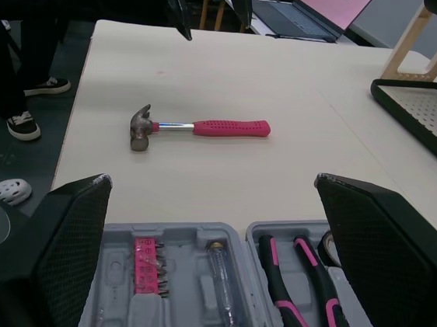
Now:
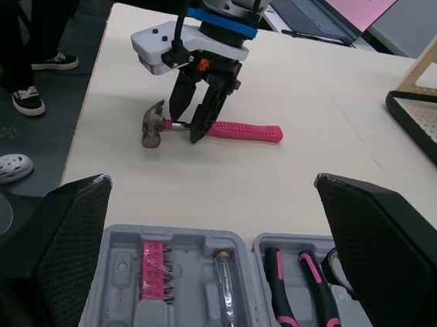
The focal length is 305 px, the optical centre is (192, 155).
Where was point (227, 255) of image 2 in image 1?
[220, 245]
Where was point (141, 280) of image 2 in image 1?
[135, 276]
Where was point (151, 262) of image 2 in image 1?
[143, 257]
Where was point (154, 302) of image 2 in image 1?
[148, 296]
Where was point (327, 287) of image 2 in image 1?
[324, 270]
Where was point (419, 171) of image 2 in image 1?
[410, 153]
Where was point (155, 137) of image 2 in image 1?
[144, 139]
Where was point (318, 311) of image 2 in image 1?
[317, 295]
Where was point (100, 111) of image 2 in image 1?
[88, 120]
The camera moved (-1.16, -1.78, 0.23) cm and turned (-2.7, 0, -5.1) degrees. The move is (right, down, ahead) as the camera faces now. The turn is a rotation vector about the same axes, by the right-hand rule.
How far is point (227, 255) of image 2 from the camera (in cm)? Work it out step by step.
In image 1: (220, 245)
Lens distortion: small
Without the rotation = (220, 245) rotated by (2.7, 0, 5.1) degrees = (212, 232)
Parallax in y = 232 − 255 = -23 px
Pixels from centre = 232 − 155 = 77 px
Depth = (focal length × move down − pixels from centre × move ahead) ÷ parallax = (305 × (-1.78) − 77 × 0.23) ÷ (-23) = (-542.9 − 17.71) ÷ (-23) = -560.61 ÷ (-23) = 24.4 cm
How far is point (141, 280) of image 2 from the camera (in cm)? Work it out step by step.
In image 1: (135, 276)
Lens distortion: small
Without the rotation = (135, 276) rotated by (2.7, 0, 5.1) degrees = (126, 254)
Parallax in y = 254 − 280 = -26 px
Pixels from centre = 254 − 155 = 99 px
Depth = (focal length × move down − pixels from centre × move ahead) ÷ parallax = (305 × (-1.78) − 99 × 0.23) ÷ (-26) = (-542.9 − 22.77) ÷ (-26) = -565.67 ÷ (-26) = 21.8 cm
